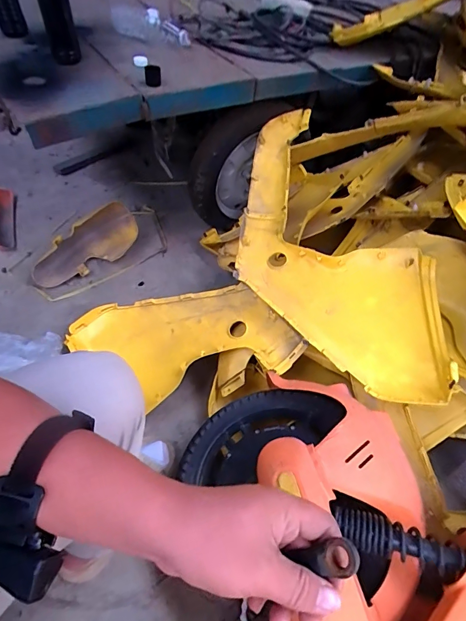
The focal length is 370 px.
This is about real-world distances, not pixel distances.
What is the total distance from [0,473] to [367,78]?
4.705ft

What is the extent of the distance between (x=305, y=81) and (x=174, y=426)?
40.08 inches

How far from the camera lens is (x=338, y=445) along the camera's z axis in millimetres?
607

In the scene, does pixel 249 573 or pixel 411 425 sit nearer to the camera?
pixel 249 573

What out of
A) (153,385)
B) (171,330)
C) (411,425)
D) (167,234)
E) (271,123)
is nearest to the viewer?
(411,425)

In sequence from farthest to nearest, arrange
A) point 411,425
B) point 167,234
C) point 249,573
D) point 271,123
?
1. point 167,234
2. point 271,123
3. point 411,425
4. point 249,573

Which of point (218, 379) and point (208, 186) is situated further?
point (208, 186)

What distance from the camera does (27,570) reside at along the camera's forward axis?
10.28 inches

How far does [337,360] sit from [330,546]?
542 millimetres

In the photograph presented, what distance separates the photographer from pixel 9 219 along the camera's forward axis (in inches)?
50.76

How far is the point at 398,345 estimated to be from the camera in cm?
79.2

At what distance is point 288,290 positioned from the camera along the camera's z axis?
873 millimetres

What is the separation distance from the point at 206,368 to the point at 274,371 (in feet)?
0.66

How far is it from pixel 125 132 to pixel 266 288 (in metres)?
0.95

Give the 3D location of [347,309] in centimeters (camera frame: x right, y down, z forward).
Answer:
(25.9, -0.2, 84.3)

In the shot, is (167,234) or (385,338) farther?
(167,234)

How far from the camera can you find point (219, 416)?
2.502ft

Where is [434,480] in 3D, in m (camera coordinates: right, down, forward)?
(0.392, 0.330, 0.728)

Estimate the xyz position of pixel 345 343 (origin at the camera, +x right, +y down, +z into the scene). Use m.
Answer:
(0.244, 0.072, 0.810)

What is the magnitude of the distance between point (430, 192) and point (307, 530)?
1.25 metres

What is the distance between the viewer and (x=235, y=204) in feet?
4.48

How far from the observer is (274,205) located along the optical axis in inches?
39.30

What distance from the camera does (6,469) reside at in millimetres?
264
